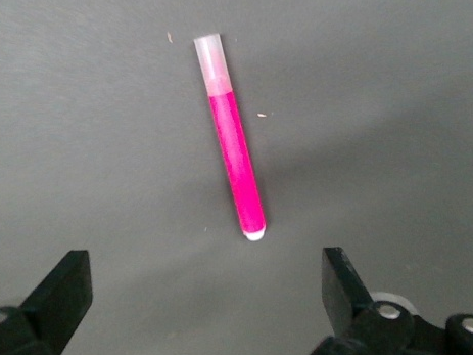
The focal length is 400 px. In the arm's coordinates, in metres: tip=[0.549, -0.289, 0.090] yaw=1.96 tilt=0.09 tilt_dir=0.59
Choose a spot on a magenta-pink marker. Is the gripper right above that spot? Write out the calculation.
Magenta-pink marker: pixel (207, 46)
Spot straight below the gripper: (215, 190)
Error right in the image ≈ -0.002 m
Error up in the image ≈ 0.095 m
Image right, in the arm's axes = (cos(yaw), sin(yaw)) = (cos(1.96), sin(1.96)) = (-0.379, 0.925)
Image up, in the arm's axes = (-sin(yaw), cos(yaw)) = (-0.925, -0.379)
Move = error right × image right + error up × image up = -0.002 × (-0.379, 0.925) + 0.095 × (-0.925, -0.379) = (-0.087, -0.038) m
Goal = tip + move = (0.549, -0.289) + (-0.087, -0.038) = (0.462, -0.327) m
Length of the move = √((-0.087)² + (-0.038)²) = 0.095 m
Lined up (within 0.02 m)? 0.095 ≥ 0.02, so no
